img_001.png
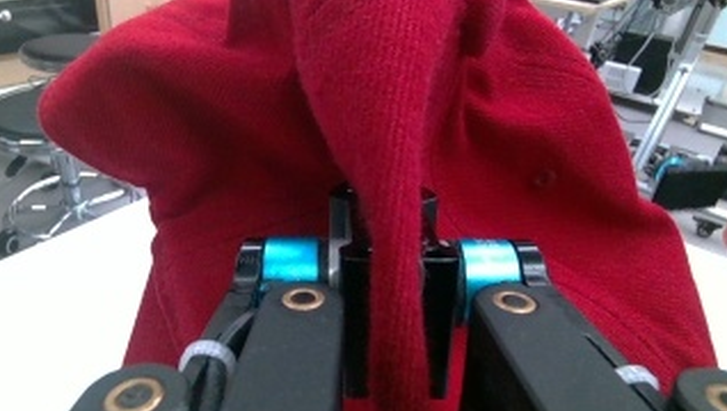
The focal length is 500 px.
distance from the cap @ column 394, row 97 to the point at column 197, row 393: 5.5 centimetres
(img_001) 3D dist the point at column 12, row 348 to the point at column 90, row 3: 257.7 centimetres
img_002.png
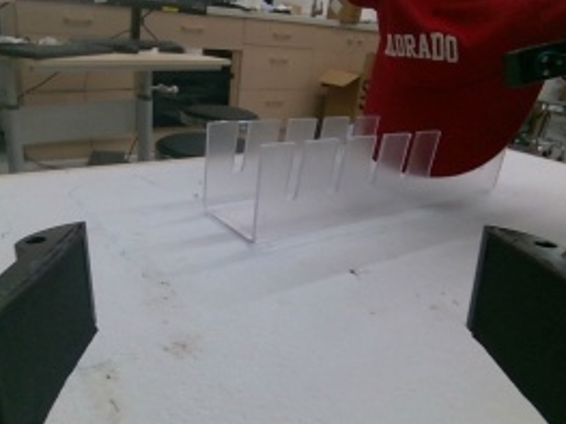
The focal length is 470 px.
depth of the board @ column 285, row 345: 21.8 centimetres
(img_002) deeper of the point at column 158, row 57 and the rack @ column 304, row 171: the point at column 158, row 57
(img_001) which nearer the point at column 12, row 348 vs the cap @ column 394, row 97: the cap @ column 394, row 97
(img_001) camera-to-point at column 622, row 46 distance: 318.9 centimetres
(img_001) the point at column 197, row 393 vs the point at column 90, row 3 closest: the point at column 197, row 393
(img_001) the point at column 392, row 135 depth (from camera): 8.1 centimetres
